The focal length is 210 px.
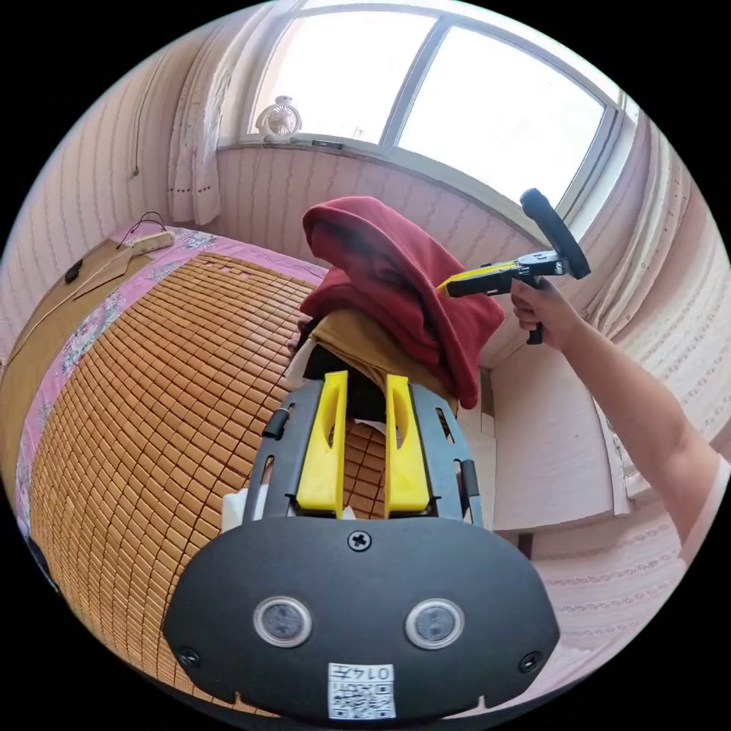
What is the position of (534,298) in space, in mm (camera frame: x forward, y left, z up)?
(199, -196, 88)

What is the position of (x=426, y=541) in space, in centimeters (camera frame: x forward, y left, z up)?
(4.4, -1.5, -4.3)

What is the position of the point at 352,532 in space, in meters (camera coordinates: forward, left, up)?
(0.047, 0.004, -0.042)

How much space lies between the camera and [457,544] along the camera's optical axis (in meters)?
0.043

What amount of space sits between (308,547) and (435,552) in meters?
0.032

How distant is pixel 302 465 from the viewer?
0.070 m

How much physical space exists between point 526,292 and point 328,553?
0.289 metres

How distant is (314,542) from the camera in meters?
0.044

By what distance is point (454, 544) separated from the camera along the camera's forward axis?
0.043m

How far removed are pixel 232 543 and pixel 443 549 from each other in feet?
0.184

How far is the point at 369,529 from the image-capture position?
0.048 m

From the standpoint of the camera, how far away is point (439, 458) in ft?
0.241

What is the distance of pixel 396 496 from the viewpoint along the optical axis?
0.203 ft

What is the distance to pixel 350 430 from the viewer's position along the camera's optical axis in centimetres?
34.7

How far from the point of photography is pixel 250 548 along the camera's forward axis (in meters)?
0.040
